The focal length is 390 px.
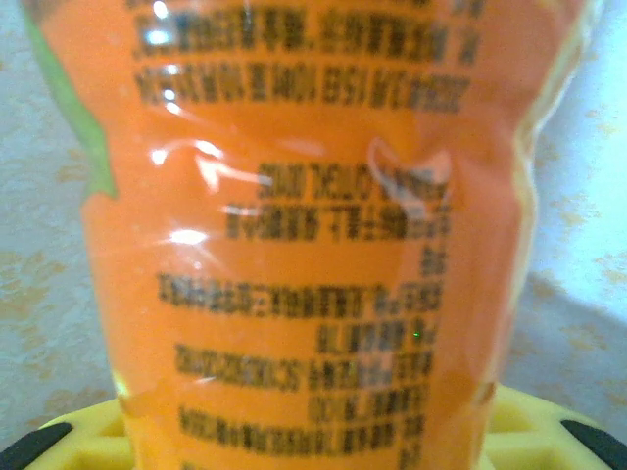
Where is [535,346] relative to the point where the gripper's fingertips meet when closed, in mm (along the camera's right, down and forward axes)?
(363, 142, 520)

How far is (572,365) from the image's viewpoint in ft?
1.92

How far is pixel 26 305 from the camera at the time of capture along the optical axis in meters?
0.24

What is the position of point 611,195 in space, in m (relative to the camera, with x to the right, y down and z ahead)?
(0.383, -0.051, 0.482)

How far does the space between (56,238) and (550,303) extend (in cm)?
63.0

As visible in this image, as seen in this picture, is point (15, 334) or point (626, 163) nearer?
point (15, 334)

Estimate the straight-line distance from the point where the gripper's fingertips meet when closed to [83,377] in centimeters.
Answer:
26.9

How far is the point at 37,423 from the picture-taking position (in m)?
0.27

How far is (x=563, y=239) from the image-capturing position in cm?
53.5

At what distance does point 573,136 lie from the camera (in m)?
0.49

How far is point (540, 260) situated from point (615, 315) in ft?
0.38

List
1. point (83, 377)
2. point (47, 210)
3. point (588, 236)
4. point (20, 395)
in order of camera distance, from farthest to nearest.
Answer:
1. point (588, 236)
2. point (83, 377)
3. point (20, 395)
4. point (47, 210)

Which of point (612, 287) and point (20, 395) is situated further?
point (612, 287)

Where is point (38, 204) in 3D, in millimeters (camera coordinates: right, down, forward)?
(-158, -19, 223)

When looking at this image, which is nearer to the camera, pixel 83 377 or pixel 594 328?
pixel 83 377

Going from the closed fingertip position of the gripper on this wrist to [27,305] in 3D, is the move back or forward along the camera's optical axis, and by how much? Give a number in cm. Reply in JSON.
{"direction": "forward", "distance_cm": 14.6}

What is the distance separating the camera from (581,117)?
47.4cm

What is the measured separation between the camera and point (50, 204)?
0.23 metres

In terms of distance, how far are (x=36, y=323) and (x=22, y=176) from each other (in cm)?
9.8

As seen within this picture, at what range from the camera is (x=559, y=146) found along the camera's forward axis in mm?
500

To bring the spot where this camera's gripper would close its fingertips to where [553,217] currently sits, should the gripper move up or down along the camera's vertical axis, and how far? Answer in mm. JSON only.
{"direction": "up", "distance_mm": 60}

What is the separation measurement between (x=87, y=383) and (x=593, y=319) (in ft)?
2.07

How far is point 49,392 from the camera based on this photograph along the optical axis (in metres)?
0.27

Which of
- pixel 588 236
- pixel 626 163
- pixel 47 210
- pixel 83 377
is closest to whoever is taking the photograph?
pixel 47 210

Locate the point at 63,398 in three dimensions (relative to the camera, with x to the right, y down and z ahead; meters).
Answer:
(-0.181, 0.119, 0.281)

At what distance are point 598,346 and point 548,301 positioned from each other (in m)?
0.09

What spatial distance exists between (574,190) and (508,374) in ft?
1.11
